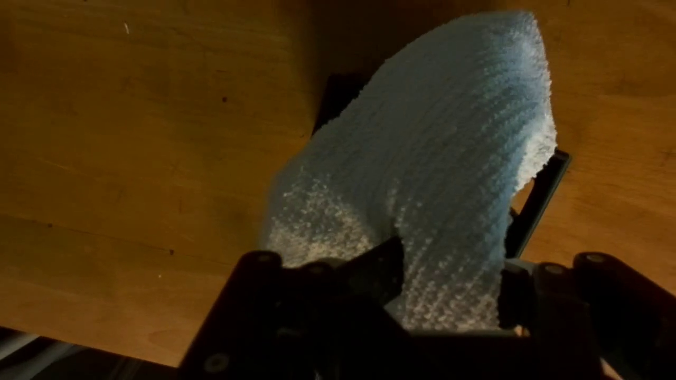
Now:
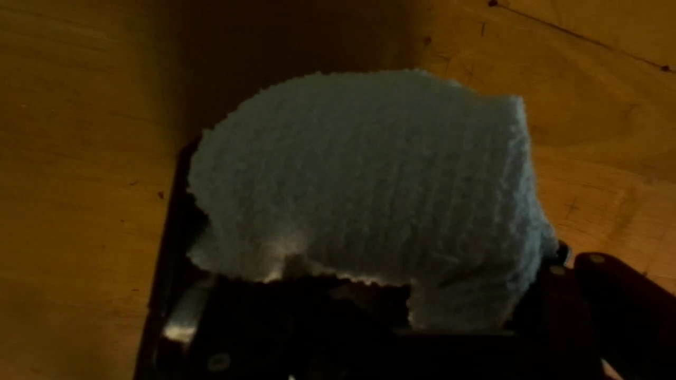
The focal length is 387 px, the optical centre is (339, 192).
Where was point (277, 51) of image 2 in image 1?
[397, 37]
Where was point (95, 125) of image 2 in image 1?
[281, 98]
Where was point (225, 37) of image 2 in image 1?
[362, 31]
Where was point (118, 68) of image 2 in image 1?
[295, 59]
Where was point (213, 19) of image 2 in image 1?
[354, 20]
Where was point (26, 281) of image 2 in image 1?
[240, 199]
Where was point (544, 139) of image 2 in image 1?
[634, 91]
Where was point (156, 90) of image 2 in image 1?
[317, 72]
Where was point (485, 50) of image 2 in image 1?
[571, 17]
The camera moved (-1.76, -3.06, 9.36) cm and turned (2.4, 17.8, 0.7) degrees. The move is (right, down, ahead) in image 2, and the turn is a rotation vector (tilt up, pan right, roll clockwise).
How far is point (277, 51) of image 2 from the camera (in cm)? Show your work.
Same point in image 1: (397, 37)
Lens distortion: small
With the camera's turn undone = (397, 37) rotated by (-2.4, -17.8, -0.7) degrees = (274, 55)
Disparity in y = 55 - 51 = 4 px, too small to triangulate
Depth by eye ≈ 22.5 cm
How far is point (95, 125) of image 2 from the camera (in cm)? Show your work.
Same point in image 1: (281, 98)
Lens distortion: small
With the camera's turn undone = (281, 98) rotated by (-2.4, -17.8, -0.7) degrees = (148, 108)
Disparity in x = 148 - 95 = 53 px
Pixels from centre = 148 - 339 = -191 px
Depth = (focal length * move right - pixels from centre * move ahead) / disparity = (387 * (-1.76) - (-191) * 9.36) / 53 = (-681.12 - (-1787.76)) / 53 = 1106.64 / 53 = 20.9 cm
